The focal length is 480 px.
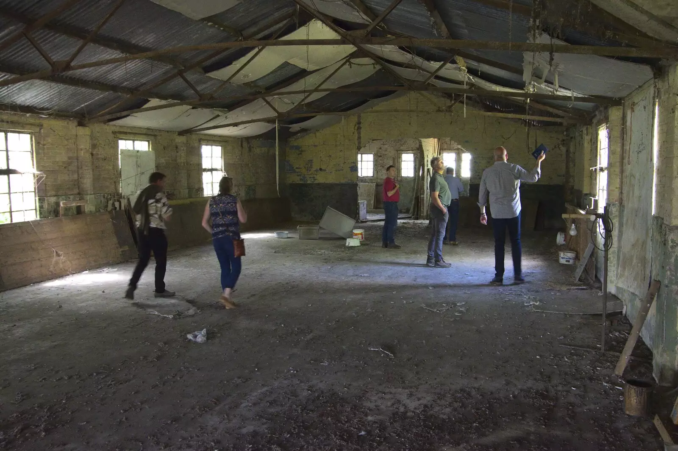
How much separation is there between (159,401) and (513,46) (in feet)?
13.2

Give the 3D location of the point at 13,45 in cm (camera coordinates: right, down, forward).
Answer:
(-391, -216, 575)

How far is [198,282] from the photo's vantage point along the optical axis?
23.1ft

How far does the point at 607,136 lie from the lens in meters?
6.62

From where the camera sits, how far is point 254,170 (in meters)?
14.4

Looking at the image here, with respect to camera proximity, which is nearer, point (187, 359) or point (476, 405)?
point (476, 405)

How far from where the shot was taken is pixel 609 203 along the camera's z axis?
5957 millimetres

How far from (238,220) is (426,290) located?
2.59 meters

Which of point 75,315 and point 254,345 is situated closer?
point 254,345

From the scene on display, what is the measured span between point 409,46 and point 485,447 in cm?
652

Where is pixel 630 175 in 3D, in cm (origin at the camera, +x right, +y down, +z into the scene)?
(310, -53, 509)

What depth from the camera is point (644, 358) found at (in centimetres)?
399

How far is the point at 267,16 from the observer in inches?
278

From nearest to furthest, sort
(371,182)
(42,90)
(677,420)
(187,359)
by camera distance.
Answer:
(677,420) → (187,359) → (42,90) → (371,182)

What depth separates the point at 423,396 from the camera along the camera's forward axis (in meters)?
3.42

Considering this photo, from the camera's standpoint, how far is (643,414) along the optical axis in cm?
307

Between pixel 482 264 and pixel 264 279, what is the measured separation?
3683 millimetres

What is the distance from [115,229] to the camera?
8.91 meters

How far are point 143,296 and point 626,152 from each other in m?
6.10

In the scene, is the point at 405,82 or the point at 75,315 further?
the point at 405,82

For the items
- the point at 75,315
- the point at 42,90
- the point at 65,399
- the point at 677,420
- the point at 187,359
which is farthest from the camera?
the point at 42,90

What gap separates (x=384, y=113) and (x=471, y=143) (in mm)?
2744

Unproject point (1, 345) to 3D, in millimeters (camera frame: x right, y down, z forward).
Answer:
(-3195, 1136, 4535)
